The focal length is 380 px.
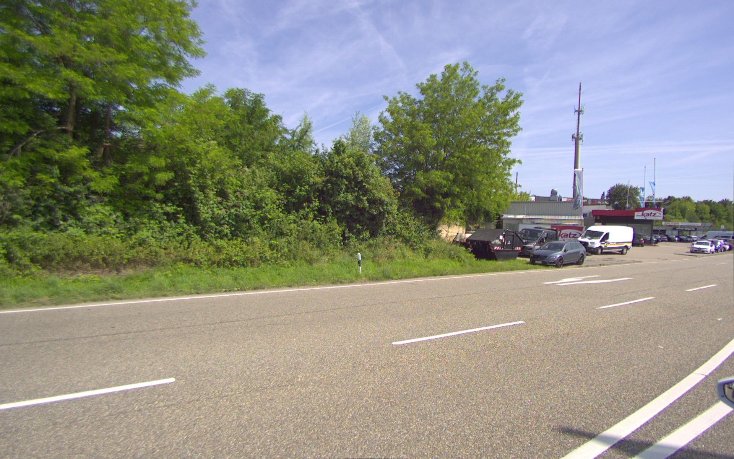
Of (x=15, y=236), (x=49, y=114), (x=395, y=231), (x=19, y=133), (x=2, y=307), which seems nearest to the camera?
(x=2, y=307)

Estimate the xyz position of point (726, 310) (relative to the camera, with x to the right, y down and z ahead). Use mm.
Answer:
(7657, 1617, 8079)

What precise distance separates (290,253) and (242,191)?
11.5 feet

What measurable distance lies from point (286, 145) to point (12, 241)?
10921 millimetres

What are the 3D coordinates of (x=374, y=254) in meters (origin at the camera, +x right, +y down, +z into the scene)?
(0.20, 1.00, 17.76)

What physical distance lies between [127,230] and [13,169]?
3.48 meters

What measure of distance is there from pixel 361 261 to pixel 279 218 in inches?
160

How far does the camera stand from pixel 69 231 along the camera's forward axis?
11.9m

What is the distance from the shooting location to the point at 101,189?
1376 cm

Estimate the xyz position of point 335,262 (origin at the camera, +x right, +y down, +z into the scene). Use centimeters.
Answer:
(-136, 119, 1515)

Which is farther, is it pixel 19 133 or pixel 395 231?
pixel 395 231

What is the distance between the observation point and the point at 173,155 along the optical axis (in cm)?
1411

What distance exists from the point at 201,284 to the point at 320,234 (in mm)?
6741

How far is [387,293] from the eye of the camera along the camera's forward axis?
10.3 meters

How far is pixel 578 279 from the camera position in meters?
14.3

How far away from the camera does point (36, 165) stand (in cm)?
1174

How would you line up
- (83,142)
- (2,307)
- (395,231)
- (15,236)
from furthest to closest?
(395,231) > (83,142) > (15,236) > (2,307)

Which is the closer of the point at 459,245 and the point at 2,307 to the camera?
the point at 2,307

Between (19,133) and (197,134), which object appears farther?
(197,134)

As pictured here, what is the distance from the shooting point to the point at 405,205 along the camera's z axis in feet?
70.7

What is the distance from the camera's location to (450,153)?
22764 mm

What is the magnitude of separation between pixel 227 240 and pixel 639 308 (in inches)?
522

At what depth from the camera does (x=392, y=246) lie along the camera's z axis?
18.8 metres
